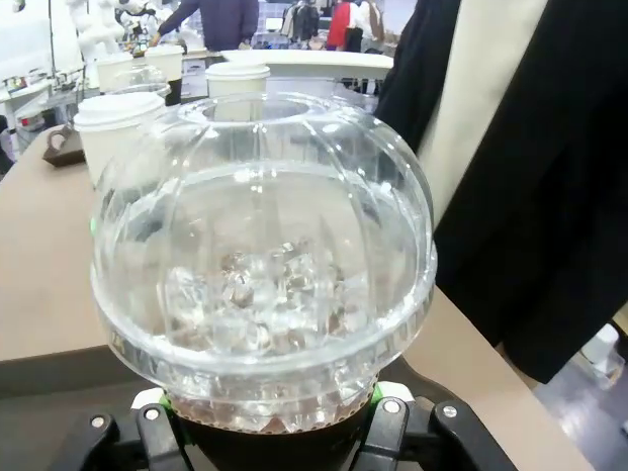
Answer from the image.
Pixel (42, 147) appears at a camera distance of 672 mm.
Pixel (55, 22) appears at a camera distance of 1805 mm.
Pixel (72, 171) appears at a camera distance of 554 mm.
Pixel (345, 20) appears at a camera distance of 4991 mm.
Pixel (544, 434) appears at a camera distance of 209 mm.
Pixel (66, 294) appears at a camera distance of 307 mm.
